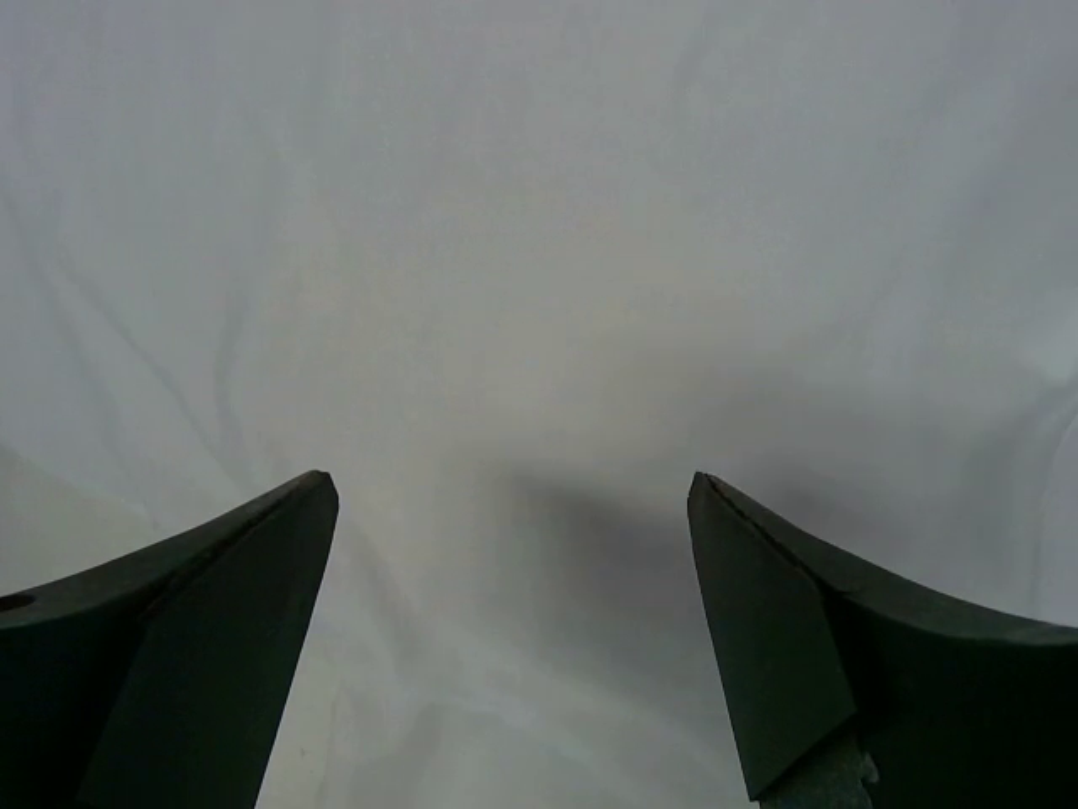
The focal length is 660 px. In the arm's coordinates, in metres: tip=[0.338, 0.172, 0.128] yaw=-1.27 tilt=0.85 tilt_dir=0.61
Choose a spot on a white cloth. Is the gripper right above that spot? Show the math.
White cloth: pixel (514, 265)
Where the gripper would land: (617, 435)
Error right in the image ≈ -0.041 m
Error up in the image ≈ 0.064 m
Image right, in the arm's axes = (cos(yaw), sin(yaw)) = (cos(-1.27), sin(-1.27)) = (0.296, -0.955)
Image up, in the arm's axes = (-sin(yaw), cos(yaw)) = (0.955, 0.296)
Move = error right * image right + error up * image up = -0.041 * (0.296, -0.955) + 0.064 * (0.955, 0.296) = (0.049, 0.058) m
New position = tip + move = (0.338, 0.172) + (0.049, 0.058) = (0.387, 0.230) m
Length of the move = sqrt(0.049^2 + 0.058^2) = 0.076 m
Lined up (within 0.02 m)? 0.076 >= 0.02, so no
